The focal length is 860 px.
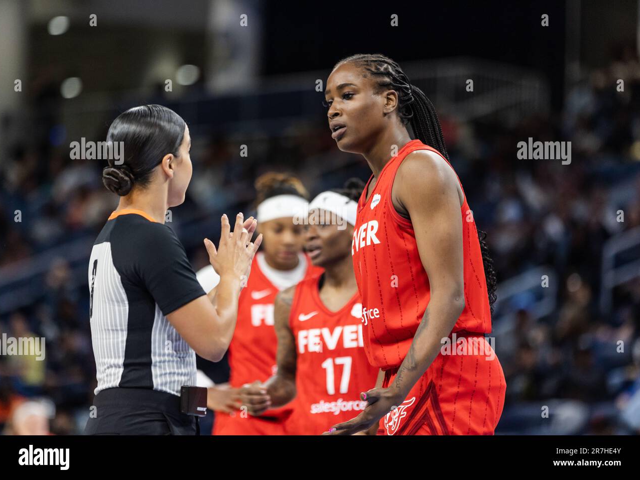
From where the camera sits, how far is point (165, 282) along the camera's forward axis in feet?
9.00

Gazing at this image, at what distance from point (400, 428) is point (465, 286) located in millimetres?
541

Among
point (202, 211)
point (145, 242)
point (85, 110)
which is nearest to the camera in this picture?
point (145, 242)

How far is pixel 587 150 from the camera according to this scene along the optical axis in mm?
10985

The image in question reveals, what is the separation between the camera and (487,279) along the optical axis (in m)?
3.31

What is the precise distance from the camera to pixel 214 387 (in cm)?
470

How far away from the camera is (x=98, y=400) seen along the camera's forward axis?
284 cm

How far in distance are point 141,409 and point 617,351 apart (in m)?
6.22

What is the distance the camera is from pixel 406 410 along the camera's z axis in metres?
2.98

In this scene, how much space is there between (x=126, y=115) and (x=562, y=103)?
12566 mm

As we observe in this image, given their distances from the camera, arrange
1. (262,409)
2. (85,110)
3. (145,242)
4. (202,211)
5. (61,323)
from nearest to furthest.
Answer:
(145,242) < (262,409) < (61,323) < (202,211) < (85,110)

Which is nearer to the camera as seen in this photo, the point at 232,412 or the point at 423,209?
the point at 423,209

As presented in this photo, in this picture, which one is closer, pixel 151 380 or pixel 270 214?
pixel 151 380

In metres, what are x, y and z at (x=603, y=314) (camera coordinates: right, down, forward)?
(2.88, 0.76, 8.71)

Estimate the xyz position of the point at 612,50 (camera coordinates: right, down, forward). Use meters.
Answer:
(4.35, -2.82, 12.76)

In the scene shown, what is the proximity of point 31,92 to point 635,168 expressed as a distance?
1011cm

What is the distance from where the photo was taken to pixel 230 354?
17.2 ft

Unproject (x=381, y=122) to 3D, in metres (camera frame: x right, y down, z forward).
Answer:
(0.23, -0.43, 3.17)

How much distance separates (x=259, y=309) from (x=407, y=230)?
2339mm

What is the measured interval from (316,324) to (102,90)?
46.1ft

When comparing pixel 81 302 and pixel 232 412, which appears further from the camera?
pixel 81 302

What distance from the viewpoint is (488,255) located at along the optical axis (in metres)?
3.31

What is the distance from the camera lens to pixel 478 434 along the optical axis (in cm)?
294
